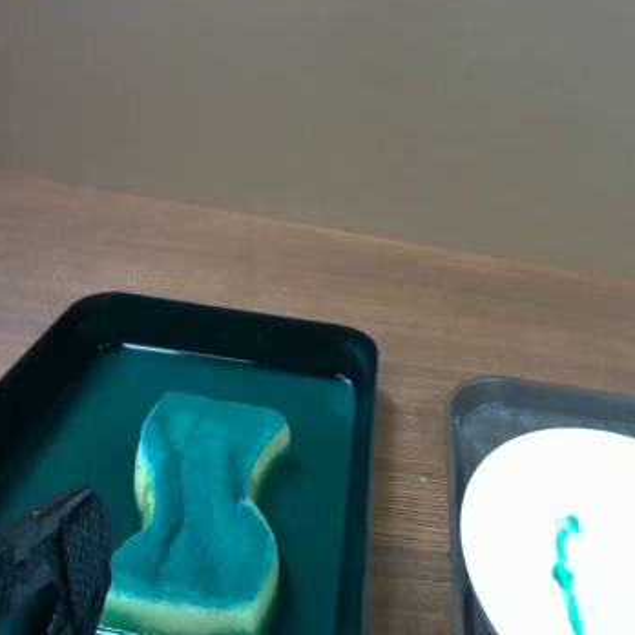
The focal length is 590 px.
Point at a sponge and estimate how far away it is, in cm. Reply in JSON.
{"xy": [194, 564], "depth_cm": 23.5}
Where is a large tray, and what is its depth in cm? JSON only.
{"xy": [502, 407], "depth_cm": 40.5}
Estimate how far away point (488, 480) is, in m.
0.317
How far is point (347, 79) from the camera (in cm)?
54.8
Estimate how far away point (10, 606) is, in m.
0.073
